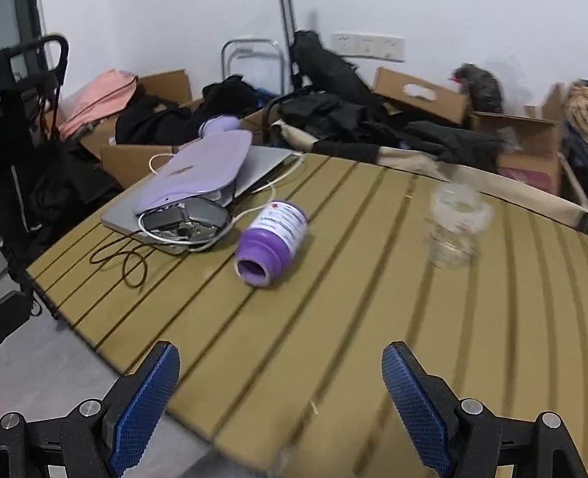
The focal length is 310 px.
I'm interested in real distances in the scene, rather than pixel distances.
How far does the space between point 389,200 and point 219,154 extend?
288 mm

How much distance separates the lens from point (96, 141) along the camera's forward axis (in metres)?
1.03

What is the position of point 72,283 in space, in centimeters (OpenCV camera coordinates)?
(-32.5, 6.0, 36.9)

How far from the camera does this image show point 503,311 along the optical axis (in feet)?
0.96

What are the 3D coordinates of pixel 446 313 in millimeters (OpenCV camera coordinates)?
(167, 78, 302)

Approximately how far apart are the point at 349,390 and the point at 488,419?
7.85 inches

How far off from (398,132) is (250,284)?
0.52 meters

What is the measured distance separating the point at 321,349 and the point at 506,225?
0.37 metres

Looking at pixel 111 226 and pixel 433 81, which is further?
pixel 433 81

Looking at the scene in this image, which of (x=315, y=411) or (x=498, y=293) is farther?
(x=498, y=293)

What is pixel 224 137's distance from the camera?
55.5 cm

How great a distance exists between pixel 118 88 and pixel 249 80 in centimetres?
62.2

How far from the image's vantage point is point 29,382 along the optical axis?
0.68 m

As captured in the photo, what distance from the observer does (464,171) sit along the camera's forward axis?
0.52m

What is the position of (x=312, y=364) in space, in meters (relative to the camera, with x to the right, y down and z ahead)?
(0.018, 0.115, 0.270)

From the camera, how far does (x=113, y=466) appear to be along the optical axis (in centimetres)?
5.5

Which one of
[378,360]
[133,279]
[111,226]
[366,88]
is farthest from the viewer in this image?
[366,88]

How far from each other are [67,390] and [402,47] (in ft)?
5.00

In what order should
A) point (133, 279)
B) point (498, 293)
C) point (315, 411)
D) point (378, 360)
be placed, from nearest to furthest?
1. point (315, 411)
2. point (378, 360)
3. point (498, 293)
4. point (133, 279)

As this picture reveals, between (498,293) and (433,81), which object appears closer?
(498,293)

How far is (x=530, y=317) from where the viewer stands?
28.1cm

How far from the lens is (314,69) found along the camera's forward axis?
815 mm

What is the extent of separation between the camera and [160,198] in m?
0.41
